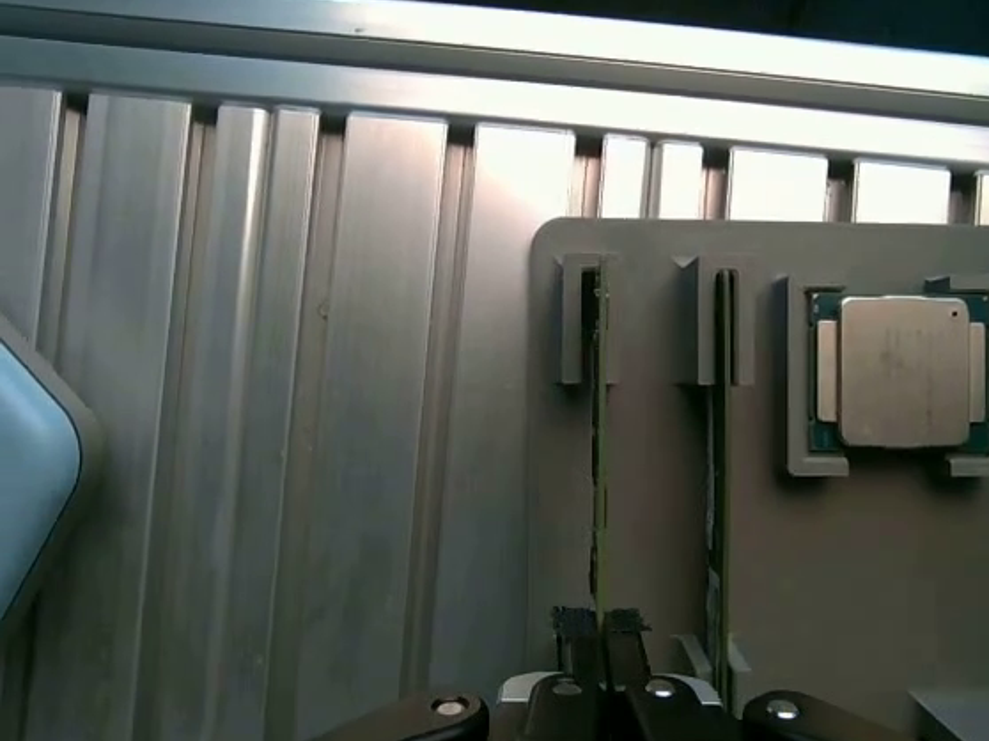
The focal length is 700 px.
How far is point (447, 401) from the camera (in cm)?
21.4
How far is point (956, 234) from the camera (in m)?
0.213
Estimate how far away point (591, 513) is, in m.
0.206
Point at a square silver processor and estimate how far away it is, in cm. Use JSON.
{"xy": [904, 346], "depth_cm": 19.5}
